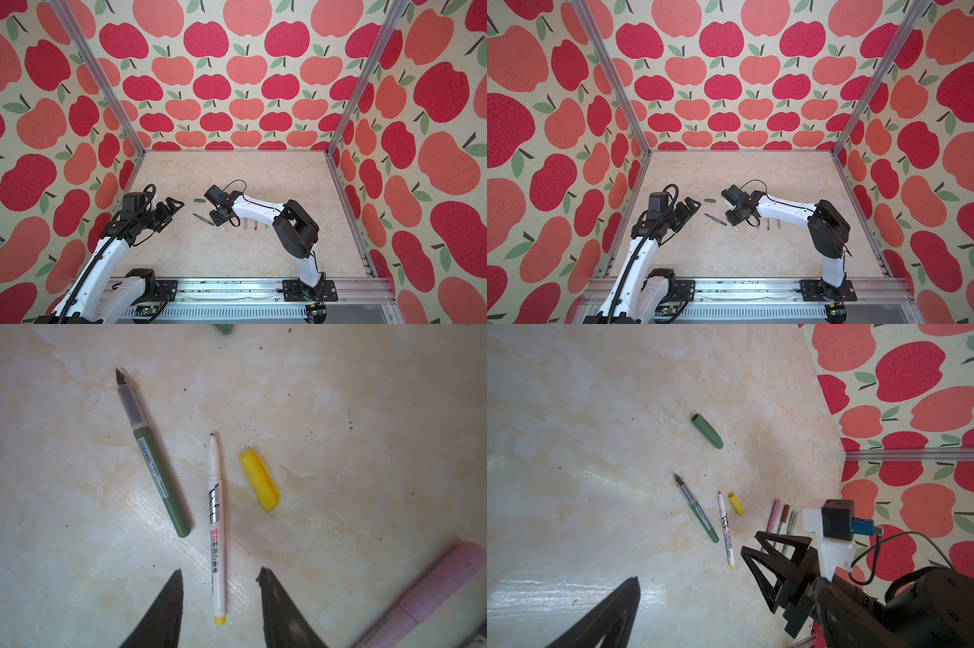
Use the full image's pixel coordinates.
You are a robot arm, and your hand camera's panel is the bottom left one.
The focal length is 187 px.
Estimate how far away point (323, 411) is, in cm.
12.9
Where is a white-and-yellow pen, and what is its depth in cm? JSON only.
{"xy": [216, 516], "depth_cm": 13.2}
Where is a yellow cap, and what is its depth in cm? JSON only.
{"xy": [259, 481], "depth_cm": 12.6}
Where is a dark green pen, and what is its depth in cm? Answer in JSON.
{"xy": [153, 464], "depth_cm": 13.1}
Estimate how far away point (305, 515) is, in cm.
13.5
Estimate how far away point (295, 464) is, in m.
0.133
